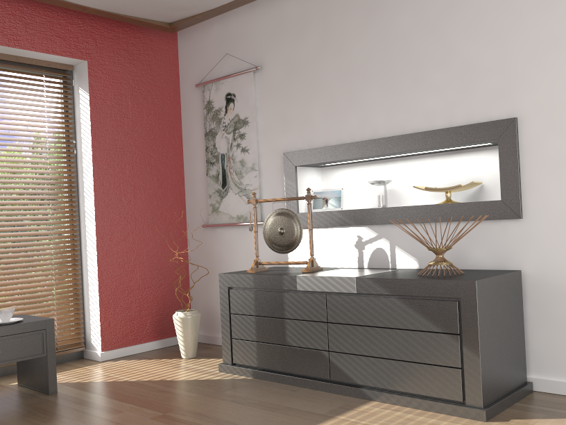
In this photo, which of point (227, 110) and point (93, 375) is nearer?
point (93, 375)

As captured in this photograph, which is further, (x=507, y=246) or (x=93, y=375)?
(x=93, y=375)

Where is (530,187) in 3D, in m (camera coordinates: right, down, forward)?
(1.24, -0.13, 3.04)

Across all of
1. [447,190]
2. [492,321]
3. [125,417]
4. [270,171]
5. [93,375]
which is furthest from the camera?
[270,171]

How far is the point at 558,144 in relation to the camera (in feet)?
9.68

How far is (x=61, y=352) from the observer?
4.27 metres

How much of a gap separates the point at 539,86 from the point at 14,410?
3126 millimetres

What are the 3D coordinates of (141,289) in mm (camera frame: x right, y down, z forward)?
(-1046, 574, 4581)

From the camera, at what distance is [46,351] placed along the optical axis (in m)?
3.47

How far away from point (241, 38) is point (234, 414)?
8.80 ft

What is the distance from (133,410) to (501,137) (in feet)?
7.60

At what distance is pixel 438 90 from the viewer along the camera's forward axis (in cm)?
338

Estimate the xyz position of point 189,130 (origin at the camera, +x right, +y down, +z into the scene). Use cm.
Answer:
(-73, -64, 486)

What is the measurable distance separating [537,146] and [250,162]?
6.65 feet

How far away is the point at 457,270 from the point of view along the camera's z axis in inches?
125

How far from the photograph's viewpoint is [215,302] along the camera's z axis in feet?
15.4

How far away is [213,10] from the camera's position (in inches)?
165

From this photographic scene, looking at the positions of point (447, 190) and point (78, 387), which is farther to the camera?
point (78, 387)

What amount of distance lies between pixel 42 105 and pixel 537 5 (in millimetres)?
3186

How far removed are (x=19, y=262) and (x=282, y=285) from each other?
1.86 m

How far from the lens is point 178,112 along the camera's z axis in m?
4.91

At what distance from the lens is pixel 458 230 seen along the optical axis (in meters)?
3.32

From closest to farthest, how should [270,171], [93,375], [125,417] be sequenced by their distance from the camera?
[125,417] < [93,375] < [270,171]
